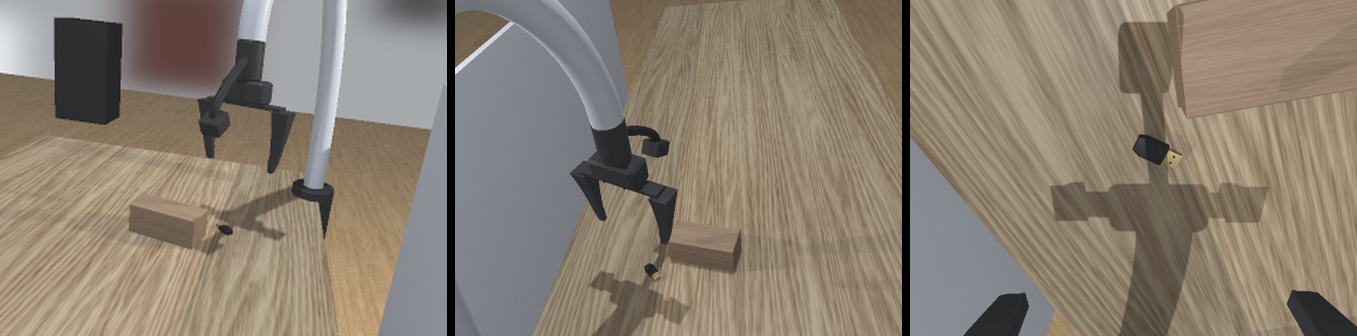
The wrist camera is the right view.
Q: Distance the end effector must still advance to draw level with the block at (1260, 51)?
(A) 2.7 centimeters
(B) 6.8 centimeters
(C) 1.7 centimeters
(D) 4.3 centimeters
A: B
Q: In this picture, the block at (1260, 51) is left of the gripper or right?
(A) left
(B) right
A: B
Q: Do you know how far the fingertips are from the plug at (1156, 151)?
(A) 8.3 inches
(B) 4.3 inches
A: B
